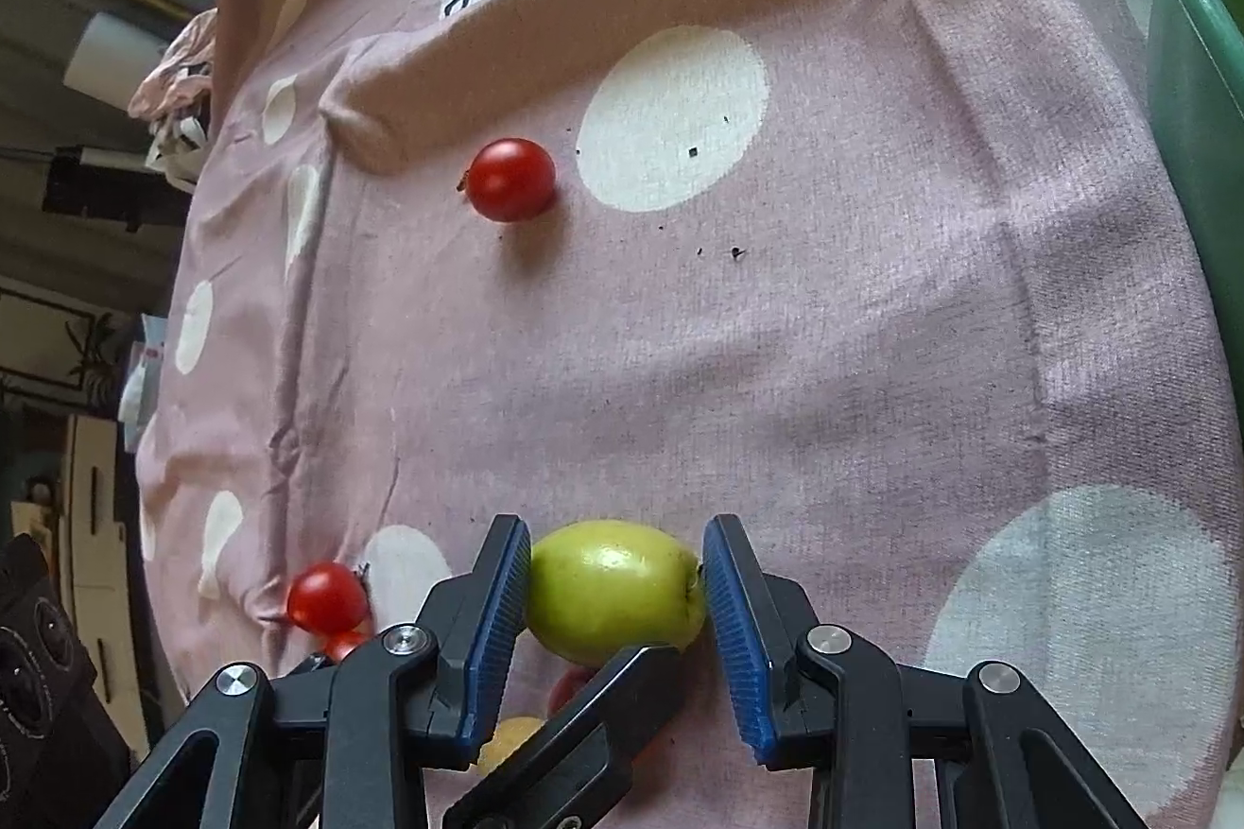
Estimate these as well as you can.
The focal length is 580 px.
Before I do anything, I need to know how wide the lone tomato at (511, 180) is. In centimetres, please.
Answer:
2.9 centimetres
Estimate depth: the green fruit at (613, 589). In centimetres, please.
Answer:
10.6 centimetres
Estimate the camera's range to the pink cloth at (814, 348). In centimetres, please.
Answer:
12.8 centimetres
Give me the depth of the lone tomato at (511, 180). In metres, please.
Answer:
0.170 metres
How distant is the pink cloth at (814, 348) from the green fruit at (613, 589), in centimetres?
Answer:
6.9 centimetres
